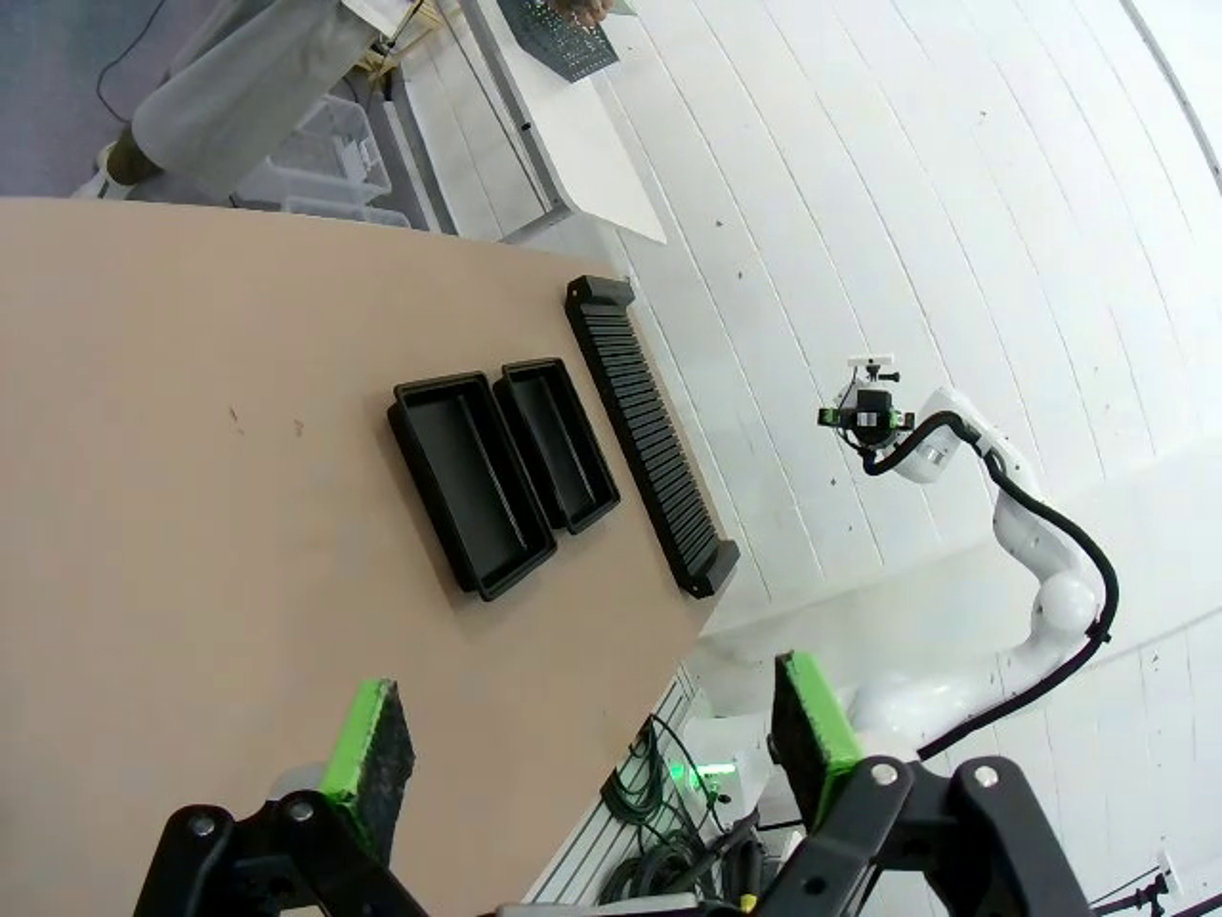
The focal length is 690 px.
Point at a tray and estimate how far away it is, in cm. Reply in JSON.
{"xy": [447, 425], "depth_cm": 62.1}
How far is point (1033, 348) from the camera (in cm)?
176.2
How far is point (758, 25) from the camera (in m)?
1.889
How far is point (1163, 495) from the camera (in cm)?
164.0
